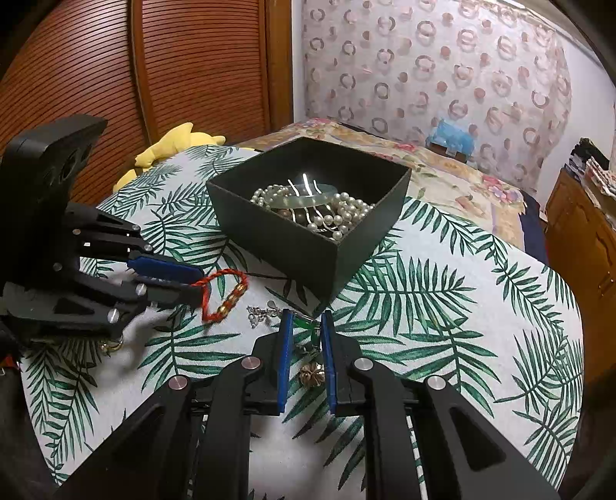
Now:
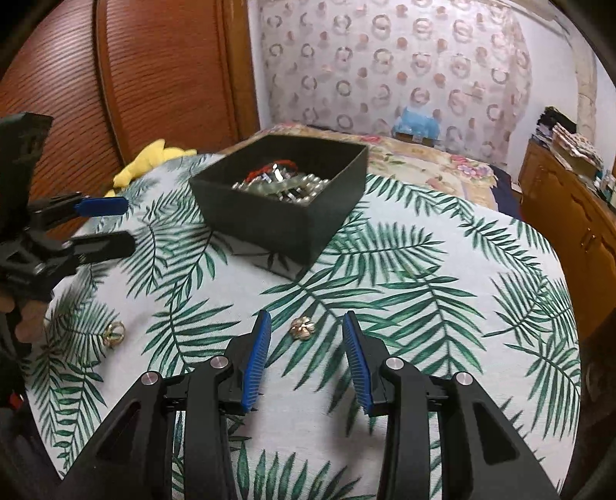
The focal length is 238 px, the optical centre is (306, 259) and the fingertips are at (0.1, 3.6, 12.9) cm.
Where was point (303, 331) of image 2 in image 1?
[312, 379]
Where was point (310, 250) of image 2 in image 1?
[333, 283]
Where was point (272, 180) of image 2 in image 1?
[299, 193]
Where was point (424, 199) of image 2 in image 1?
[460, 233]
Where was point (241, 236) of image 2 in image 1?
[258, 253]
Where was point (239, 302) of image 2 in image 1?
[247, 332]
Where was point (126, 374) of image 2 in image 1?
[121, 384]
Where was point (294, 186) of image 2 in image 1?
[324, 203]
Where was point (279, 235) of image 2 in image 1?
[301, 263]
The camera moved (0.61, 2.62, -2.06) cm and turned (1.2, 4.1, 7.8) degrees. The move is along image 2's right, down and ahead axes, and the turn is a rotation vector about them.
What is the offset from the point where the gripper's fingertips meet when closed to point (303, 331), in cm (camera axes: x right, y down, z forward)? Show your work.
Same point in image 1: (312, 379)
Lens distortion: too large to triangulate
Depth by eye ≈ 14.4 cm
Right of the camera = (x - centre x) · depth / focal length = (303 - 306) · 14.4 / 238 = -0.2 cm
Down from the camera = (y - centre y) · depth / focal length = (331 - 259) · 14.4 / 238 = 4.4 cm
Offset = (right, down, depth) - fingertips = (-0.2, 4.4, 14.4) - (0.1, 3.6, 12.9) = (-0.3, 0.8, 1.5) cm
Is that point where the fingertips would close? maybe
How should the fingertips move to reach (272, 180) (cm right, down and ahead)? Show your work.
Same point in image 1: (299, 193)
Lens distortion: too large to triangulate
Depth by eye ≈ 22.7 cm
Right of the camera ≈ -3.5 cm
Down from the camera ≈ -8.0 cm
Offset = (right, down, depth) - fingertips = (-3.5, -8.0, 22.7) - (0.1, 3.6, 12.9) = (-3.6, -11.6, 9.8) cm
Is that point where the fingertips would close? no
